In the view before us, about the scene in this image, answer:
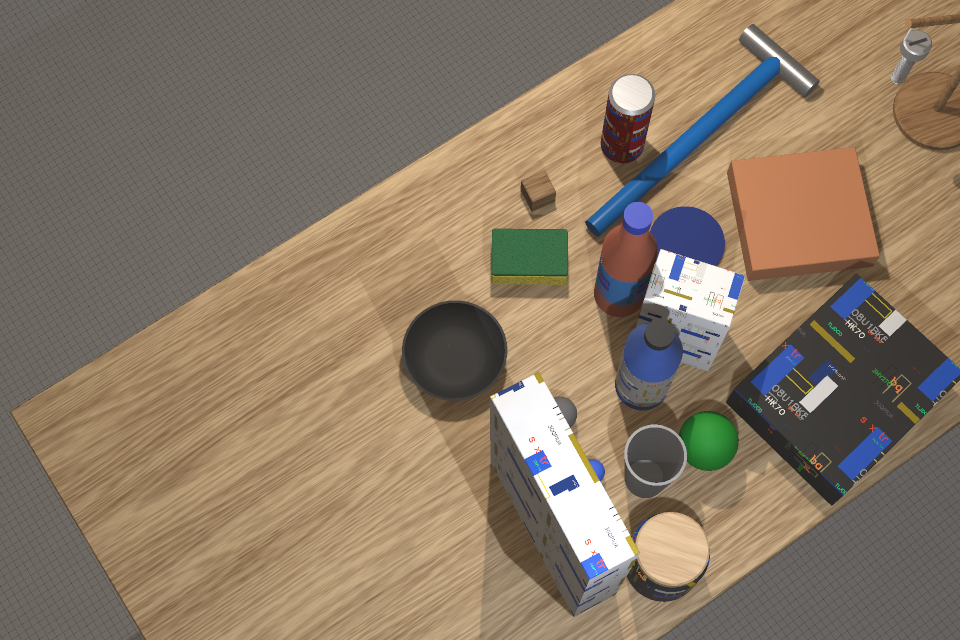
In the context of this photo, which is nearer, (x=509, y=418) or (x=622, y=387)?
(x=509, y=418)

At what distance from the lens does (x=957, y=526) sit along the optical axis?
245.0 centimetres

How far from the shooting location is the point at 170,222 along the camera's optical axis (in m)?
2.651

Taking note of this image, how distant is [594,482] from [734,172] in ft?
1.716

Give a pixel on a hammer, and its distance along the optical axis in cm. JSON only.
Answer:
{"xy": [709, 122], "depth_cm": 170.2}

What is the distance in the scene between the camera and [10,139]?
2.710 metres

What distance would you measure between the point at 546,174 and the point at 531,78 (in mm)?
1109

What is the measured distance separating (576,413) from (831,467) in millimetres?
284

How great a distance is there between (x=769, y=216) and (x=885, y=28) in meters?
0.322

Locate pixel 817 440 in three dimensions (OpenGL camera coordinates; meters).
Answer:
(0.368, -0.132, -1.537)

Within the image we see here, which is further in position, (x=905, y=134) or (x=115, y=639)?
(x=115, y=639)

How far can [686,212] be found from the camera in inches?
66.43

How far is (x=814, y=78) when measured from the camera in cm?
172.1

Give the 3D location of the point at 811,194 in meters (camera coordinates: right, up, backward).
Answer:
(0.391, 0.148, -1.660)

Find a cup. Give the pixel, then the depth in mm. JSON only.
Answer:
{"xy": [653, 460], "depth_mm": 1584}

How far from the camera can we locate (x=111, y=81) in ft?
9.020

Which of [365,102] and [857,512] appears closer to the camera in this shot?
[857,512]

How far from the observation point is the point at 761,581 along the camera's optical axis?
7.947ft

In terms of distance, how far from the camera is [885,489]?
97.35 inches
